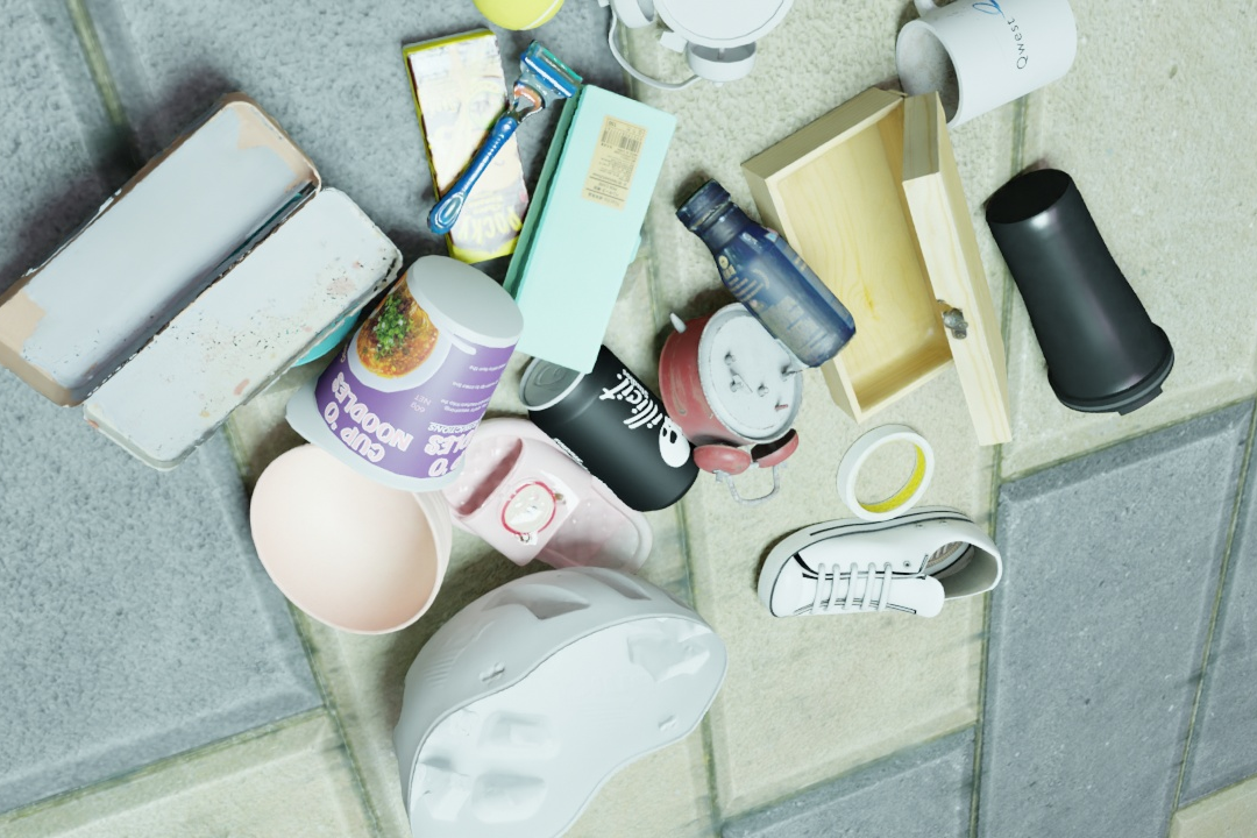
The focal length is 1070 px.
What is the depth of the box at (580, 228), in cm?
73.2
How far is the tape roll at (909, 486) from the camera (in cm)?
99.4
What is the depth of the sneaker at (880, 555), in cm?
100.4
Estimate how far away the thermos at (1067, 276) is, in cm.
92.5
